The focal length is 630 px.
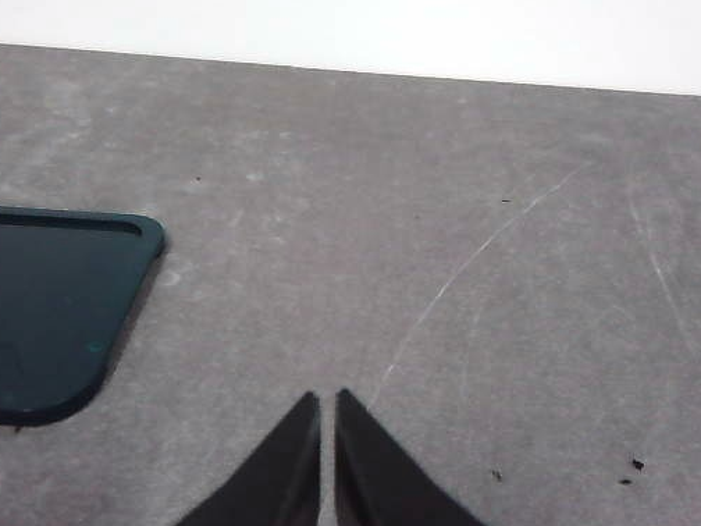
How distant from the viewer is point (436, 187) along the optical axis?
462 millimetres

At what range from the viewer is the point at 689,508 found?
24.9cm

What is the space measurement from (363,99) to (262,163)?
176 mm

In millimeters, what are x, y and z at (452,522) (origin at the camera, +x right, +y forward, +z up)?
(12, 77, -32)

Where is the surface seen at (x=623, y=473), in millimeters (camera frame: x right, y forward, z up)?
(110, 260, -85)

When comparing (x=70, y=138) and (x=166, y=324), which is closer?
(x=166, y=324)

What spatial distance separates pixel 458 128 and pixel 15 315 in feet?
1.30

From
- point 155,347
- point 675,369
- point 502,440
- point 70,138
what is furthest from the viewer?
point 70,138

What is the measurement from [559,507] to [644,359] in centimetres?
11.2

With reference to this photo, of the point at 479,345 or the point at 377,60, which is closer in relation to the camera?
the point at 479,345

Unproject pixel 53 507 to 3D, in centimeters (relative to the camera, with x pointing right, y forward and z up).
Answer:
(-10.6, 22.2, -8.7)

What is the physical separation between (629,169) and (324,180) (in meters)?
0.25

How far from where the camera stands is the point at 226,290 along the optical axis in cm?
33.7

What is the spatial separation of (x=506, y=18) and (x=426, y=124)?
169 mm

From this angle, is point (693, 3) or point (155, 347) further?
point (693, 3)

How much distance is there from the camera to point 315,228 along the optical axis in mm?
397

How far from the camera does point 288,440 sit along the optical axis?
0.326ft

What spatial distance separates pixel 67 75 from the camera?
0.59m

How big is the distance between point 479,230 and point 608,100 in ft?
1.11

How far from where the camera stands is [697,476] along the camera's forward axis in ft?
0.86

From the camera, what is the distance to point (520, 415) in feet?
0.92

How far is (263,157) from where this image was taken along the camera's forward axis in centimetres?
47.8

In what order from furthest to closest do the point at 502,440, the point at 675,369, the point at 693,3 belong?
the point at 693,3 > the point at 675,369 > the point at 502,440
